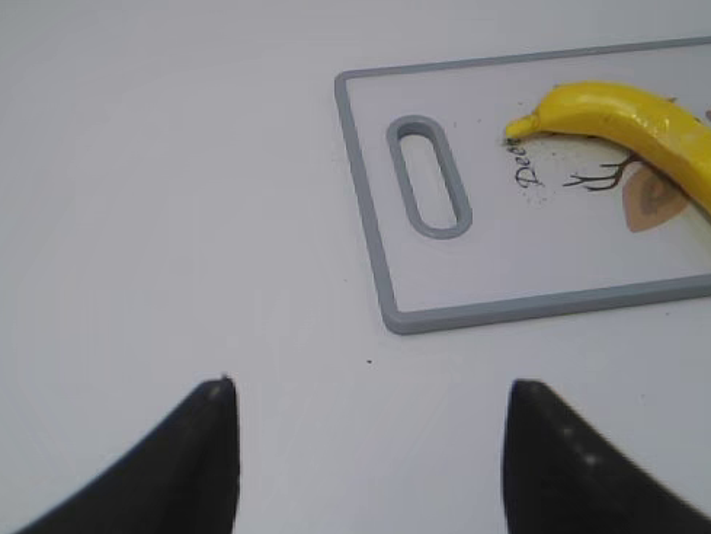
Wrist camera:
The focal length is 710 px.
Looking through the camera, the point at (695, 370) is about 385 millimeters away.
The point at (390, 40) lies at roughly 561 millimeters from the camera.
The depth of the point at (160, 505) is 81 millimeters.
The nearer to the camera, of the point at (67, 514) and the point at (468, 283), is the point at (67, 514).
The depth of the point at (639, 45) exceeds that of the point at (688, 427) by 185 millimeters.
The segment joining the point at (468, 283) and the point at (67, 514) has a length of 347 millimeters.
